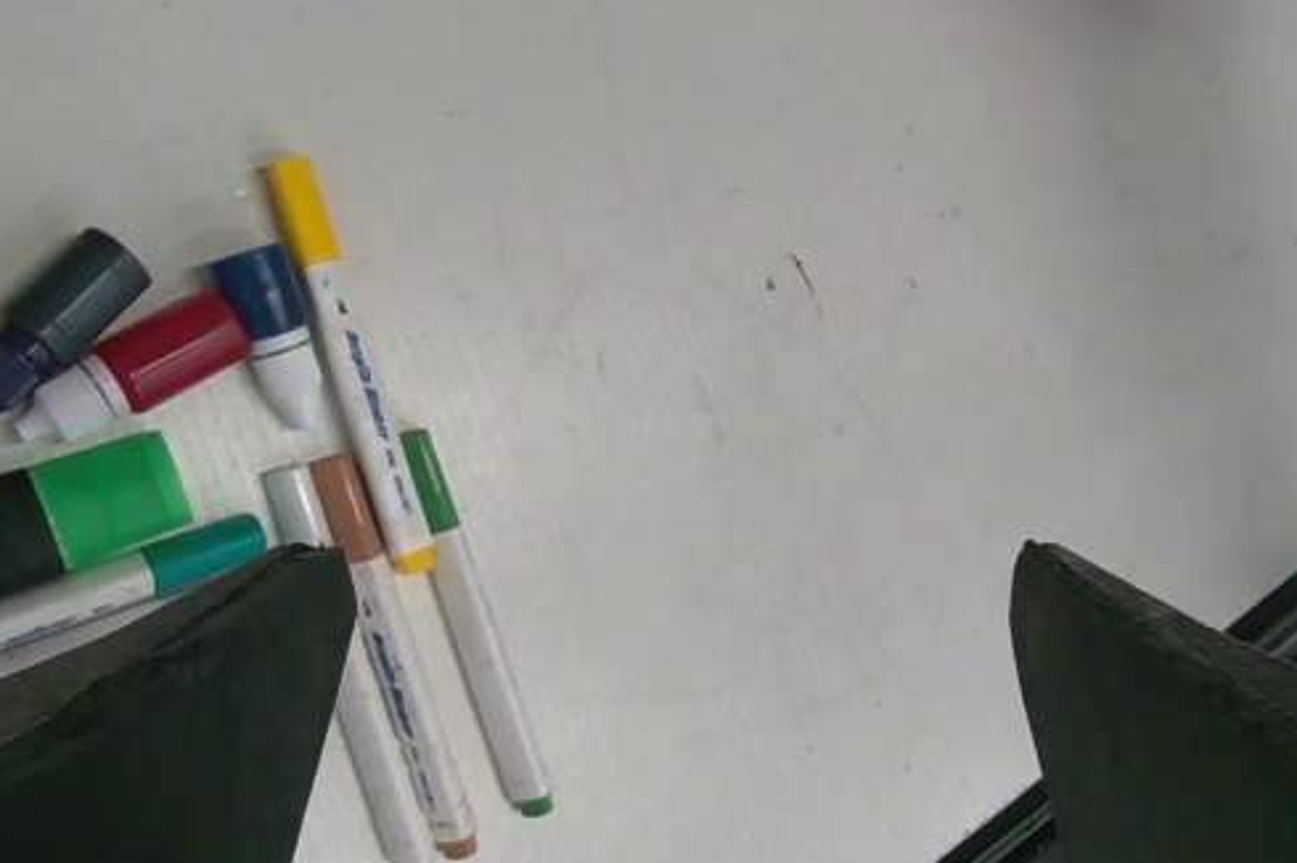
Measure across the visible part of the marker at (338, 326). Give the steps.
Actual span ≈ 12.1 cm
Endpoints: (286, 159), (416, 573)
Apparent span = √((416 − 286)² + (573 − 159)²) = 434 px
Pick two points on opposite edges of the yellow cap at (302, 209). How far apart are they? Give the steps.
Actual span ≈ 3.0 cm
Endpoints: (287, 159), (319, 262)
Apparent span = √((319 − 287)² + (262 − 159)²) = 108 px
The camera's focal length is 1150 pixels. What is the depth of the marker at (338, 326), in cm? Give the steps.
Depth = focal length × actual span ÷ apparent span = 1150 × 12.1 ÷ 434 = 32.1 cm
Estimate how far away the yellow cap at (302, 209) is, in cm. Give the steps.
Depth = focal length × actual span ÷ apparent span = 1150 × 3.0 ÷ 108 = 31.9 cm
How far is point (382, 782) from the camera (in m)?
0.322
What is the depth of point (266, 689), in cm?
12.1
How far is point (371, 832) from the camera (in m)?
0.327
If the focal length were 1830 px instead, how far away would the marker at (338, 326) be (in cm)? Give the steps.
Depth = focal length × actual span ÷ apparent span = 1830 × 12.1 ÷ 434 = 51.0 cm
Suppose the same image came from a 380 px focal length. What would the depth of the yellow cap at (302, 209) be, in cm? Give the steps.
Depth = focal length × actual span ÷ apparent span = 380 × 3.0 ÷ 108 = 10.6 cm
